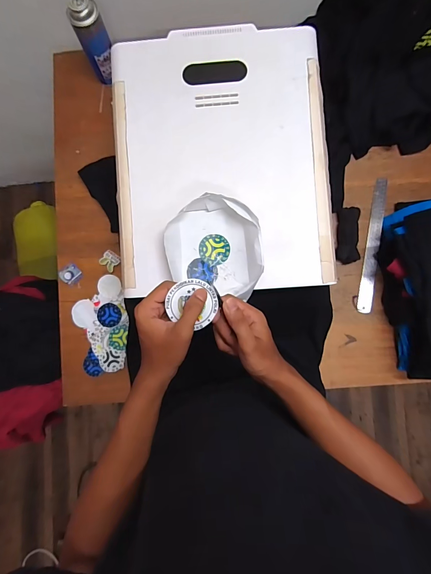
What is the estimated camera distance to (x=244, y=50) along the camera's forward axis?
58.8cm

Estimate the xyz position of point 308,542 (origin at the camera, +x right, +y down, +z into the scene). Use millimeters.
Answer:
(92, 256, 301)

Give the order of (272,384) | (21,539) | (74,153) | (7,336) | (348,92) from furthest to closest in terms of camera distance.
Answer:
(21,539) → (7,336) → (74,153) → (348,92) → (272,384)

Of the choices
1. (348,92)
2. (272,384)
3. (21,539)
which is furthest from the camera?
(21,539)

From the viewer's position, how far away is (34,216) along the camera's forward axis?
138.2 cm

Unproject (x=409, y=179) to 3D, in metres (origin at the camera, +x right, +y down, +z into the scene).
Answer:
(0.463, -0.257, 0.740)

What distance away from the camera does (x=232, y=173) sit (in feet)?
1.906

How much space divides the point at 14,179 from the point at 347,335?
171.7 centimetres

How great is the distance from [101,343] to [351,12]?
0.931 meters

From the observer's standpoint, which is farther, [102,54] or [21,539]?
[21,539]

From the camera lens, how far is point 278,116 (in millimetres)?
581

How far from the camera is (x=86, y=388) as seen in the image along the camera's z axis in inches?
27.12

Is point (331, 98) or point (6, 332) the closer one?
point (331, 98)

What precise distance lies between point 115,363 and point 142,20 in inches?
44.56

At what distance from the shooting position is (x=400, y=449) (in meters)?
1.449

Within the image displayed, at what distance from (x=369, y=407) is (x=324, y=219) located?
1247 millimetres

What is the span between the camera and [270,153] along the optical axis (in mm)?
577

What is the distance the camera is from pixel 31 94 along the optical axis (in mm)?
1443

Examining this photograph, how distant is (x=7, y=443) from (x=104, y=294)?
0.580 m

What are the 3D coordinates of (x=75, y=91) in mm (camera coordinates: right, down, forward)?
(-354, -494, 763)

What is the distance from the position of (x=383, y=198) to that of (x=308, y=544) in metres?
0.707

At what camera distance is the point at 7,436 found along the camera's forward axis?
855 mm

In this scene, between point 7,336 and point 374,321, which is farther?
point 7,336
